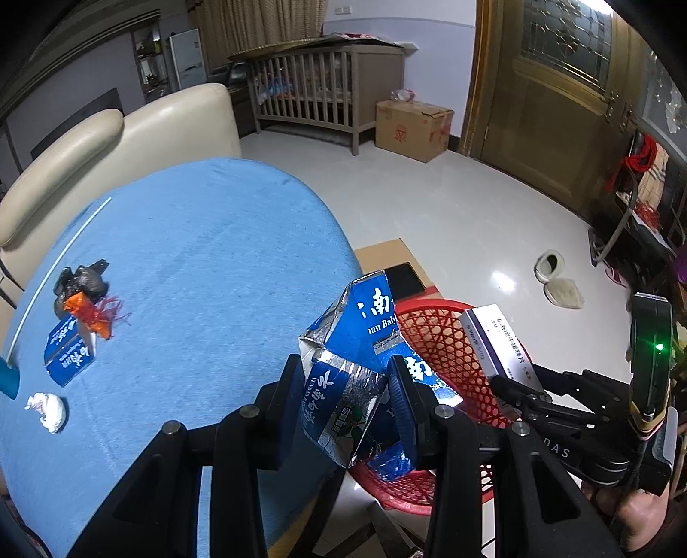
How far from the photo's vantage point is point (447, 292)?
100.0 centimetres

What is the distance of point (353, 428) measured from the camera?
11.1 cm

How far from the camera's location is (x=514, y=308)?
3.090ft

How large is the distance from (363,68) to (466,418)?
1925 millimetres

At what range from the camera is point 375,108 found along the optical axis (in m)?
1.590

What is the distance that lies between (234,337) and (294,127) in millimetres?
2484

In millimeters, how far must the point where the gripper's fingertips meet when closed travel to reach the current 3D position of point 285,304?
134

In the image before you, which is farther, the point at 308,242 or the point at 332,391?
the point at 308,242

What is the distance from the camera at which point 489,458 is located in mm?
61

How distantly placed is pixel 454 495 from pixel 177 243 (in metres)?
0.394

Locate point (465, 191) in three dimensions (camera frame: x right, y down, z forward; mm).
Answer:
(783, -651, 1461)

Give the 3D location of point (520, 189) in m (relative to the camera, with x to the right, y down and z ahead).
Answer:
(1.337, -0.788, 1.537)

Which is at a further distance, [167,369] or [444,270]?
[444,270]

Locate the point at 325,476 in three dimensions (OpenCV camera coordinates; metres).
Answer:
(-0.012, 0.133, 0.159)

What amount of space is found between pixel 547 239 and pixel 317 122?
1828 mm

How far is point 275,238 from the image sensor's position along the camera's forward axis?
30.7 cm

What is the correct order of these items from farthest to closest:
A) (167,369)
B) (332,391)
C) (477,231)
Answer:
(477,231) → (167,369) → (332,391)

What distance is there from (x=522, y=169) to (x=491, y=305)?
82.57 inches

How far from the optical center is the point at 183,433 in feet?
0.201

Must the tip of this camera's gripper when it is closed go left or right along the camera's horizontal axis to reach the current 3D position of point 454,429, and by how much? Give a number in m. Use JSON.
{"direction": "right", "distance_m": 0.033}

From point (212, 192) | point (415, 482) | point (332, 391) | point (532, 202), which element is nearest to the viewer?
point (332, 391)

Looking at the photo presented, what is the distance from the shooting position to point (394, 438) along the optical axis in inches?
4.69

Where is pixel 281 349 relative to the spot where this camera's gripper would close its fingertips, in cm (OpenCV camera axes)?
(-5.3, 1.4, 9.3)

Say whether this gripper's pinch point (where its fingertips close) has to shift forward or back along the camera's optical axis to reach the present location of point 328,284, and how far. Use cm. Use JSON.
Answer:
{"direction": "forward", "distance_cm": 13.2}

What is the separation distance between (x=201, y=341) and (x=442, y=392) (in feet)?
0.706

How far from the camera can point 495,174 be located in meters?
1.650
